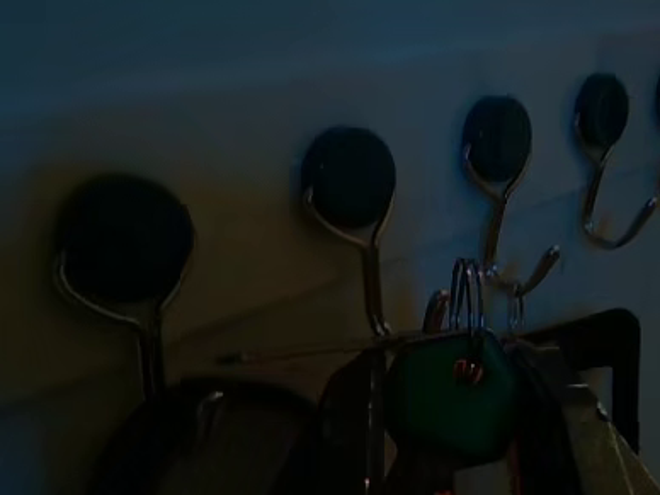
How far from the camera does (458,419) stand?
0.321ft

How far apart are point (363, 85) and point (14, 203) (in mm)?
63

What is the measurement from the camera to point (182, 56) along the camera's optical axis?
0.109m

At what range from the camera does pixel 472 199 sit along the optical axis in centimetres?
15.5

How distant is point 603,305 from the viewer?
201mm

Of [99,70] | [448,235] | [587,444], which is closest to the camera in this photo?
[587,444]

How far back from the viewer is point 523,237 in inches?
6.70

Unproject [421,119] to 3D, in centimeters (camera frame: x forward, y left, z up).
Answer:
(14.0, -1.9, 2.6)

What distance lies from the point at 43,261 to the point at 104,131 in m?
0.020

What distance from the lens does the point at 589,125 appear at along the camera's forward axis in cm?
17.3

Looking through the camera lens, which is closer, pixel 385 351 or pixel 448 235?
pixel 385 351

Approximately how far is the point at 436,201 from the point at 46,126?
7.7cm

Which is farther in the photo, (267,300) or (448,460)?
(267,300)

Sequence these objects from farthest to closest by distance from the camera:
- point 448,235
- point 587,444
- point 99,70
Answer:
1. point 448,235
2. point 99,70
3. point 587,444

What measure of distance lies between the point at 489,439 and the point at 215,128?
0.064 m

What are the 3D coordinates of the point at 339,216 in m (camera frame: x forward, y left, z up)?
(0.127, -0.002, 0.005)

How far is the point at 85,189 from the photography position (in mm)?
103

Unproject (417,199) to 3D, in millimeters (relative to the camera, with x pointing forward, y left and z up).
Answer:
(143, -18, 10)

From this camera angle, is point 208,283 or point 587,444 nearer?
point 587,444

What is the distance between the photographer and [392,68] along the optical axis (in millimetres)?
133

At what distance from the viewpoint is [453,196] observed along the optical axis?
150 mm

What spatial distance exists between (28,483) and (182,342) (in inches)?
1.19
